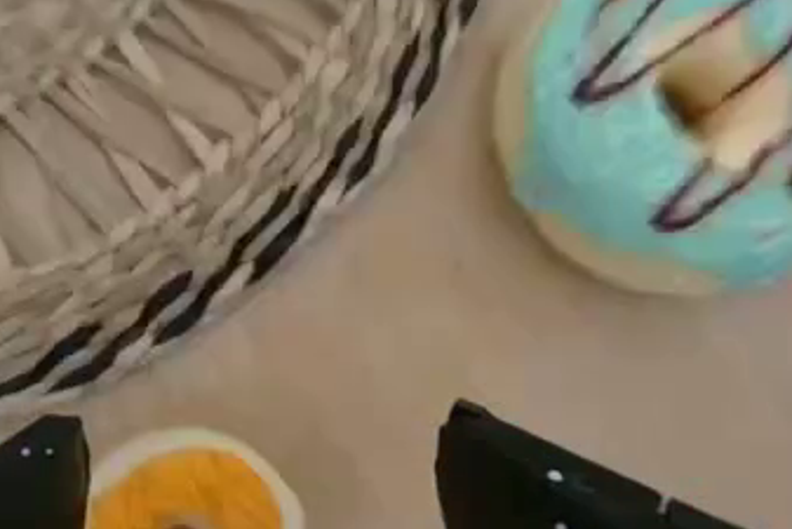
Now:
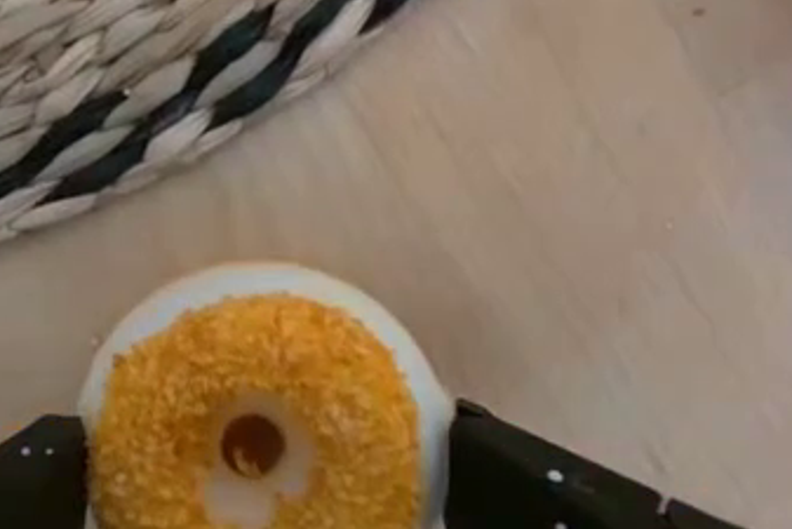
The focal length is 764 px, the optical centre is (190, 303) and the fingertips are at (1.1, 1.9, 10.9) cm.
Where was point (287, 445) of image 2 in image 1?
out of view
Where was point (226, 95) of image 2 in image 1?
[166, 324]
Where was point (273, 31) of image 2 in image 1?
[192, 286]
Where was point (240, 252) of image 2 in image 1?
[172, 421]
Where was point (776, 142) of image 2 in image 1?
[513, 345]
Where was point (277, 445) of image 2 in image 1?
out of view
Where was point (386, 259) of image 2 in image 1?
[268, 423]
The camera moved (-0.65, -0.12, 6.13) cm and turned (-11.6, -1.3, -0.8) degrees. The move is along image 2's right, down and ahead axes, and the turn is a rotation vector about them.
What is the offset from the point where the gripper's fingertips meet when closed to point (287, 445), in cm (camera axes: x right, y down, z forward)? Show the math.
In image 1: out of view, so can't triangulate
Estimated depth ≈ 9.7 cm
Right of the camera = (x − centre x) × depth / focal length = (287 − 190) × 9.7 / 764 = 1.2 cm
Down from the camera = (y − centre y) × depth / focal length = (445 − 303) × 9.7 / 764 = 1.8 cm
From the fingertips = (right, down, depth) − fingertips = (1.2, 1.8, 9.7) − (1.1, 1.9, 10.9) = (0.1, -0.1, -1.2) cm
Is that point where the fingertips would close? yes
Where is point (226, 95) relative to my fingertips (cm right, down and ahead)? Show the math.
In image 1: (166, 324)
Lens distortion: small
Corrected for the turn = (166, 324) rotated by (11.6, 1.3, 0.8) degrees = (184, 168)
Shift in y = 168 − 95 = 73 px
Pixels from centre = 168 − 303 = -135 px
Depth = (focal length × move down − pixels from centre × move ahead) / shift = (764 × (-0.12) − (-135) × 6.13) / 73 = (-91.68 − (-827.55)) / 73 = 735.87 / 73 = 10.1 cm
Right of the camera = (x − centre x) × depth / focal length = (226 − 190) × 10.1 / 764 = 0.5 cm
Down from the camera = (y − centre y) × depth / focal length = (95 − 303) × 10.1 / 764 = -2.7 cm
From the fingertips = (right, down, depth) − fingertips = (0.5, -2.7, 10.1) − (1.1, 1.9, 10.9) = (-0.6, -4.6, -0.8) cm
Is that point where the fingertips would close? no
